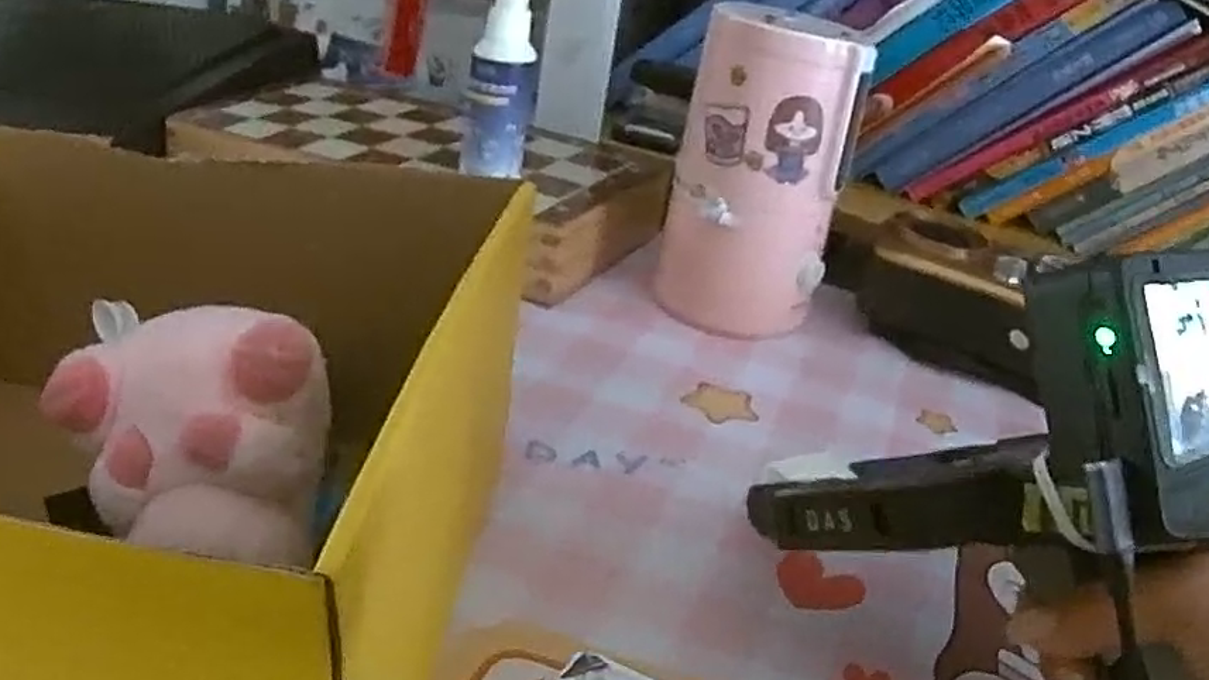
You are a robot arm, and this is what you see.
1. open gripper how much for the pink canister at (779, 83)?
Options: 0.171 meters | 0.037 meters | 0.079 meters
0.079 meters
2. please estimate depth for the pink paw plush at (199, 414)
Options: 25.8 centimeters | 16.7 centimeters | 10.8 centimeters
25.8 centimeters
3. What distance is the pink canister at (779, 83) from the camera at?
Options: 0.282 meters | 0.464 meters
0.464 meters
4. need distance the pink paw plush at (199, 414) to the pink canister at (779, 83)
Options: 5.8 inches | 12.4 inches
12.4 inches
